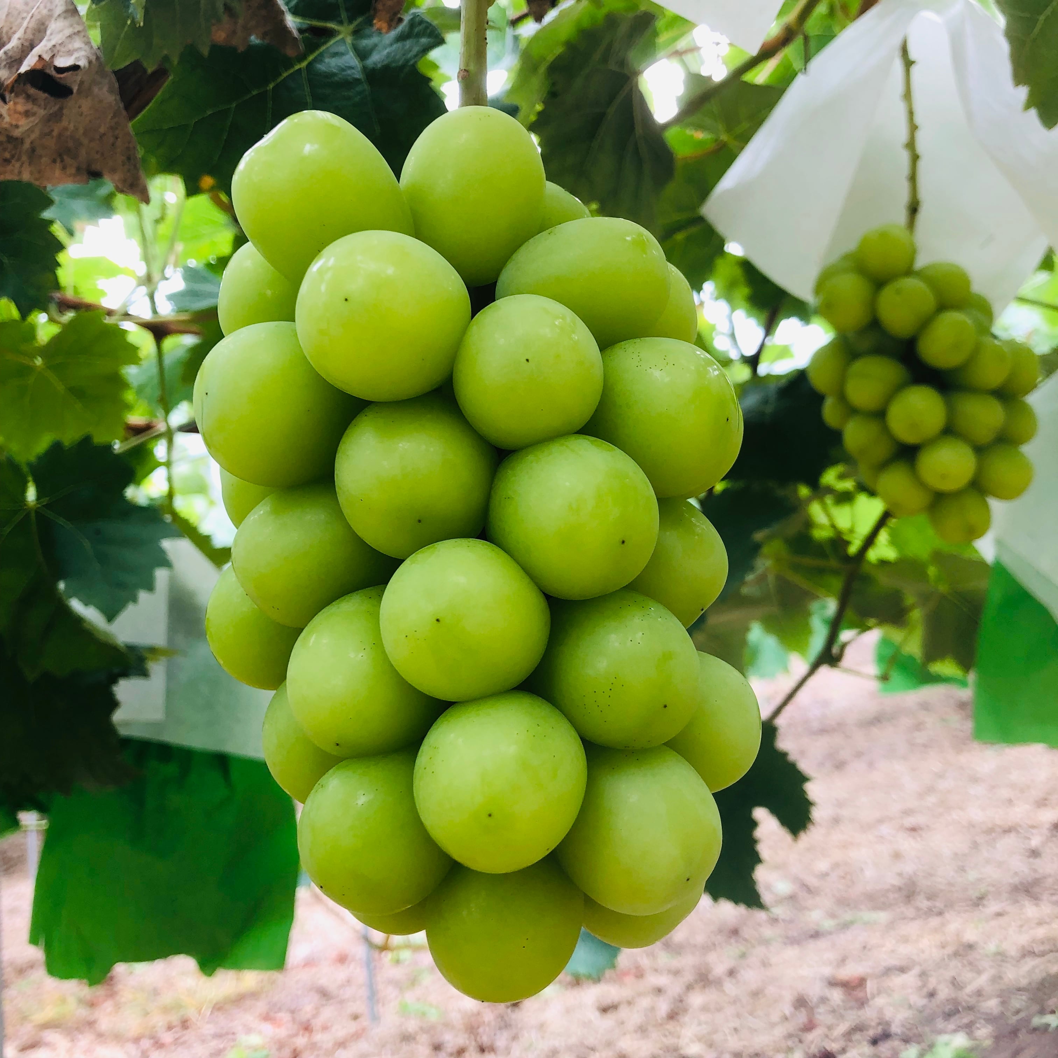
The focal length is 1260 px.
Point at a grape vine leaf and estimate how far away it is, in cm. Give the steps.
Position in the image: (742, 826)
Edge pixels: (725, 898), (774, 725)
Size in the image = √((774 − 725)² + (898 − 725)²) = 180 px
True size ≈ 6.4 cm
Distance from the camera = focal length × true size / size in the image = 1260 × 6.4 / 180 = 44.8 cm
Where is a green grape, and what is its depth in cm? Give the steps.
Position in the image: (499, 782)
Edge pixels: (464, 862), (535, 697)
Size in the image = √((535 − 464)² + (862 − 697)²) = 180 px
True size ≈ 3.3 cm
Distance from the camera = focal length × true size / size in the image = 1260 × 3.3 / 180 = 23.1 cm
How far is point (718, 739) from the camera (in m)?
0.257
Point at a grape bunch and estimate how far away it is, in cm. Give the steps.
Position in the image: (473, 545)
Edge pixels: (359, 132), (549, 977)
Size in the image = √((549 − 359)² + (977 − 132)²) = 866 px
True size ≈ 16.8 cm
Distance from the camera = focal length × true size / size in the image = 1260 × 16.8 / 866 = 24.4 cm
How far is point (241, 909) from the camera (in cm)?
39.6
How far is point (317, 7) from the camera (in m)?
0.336
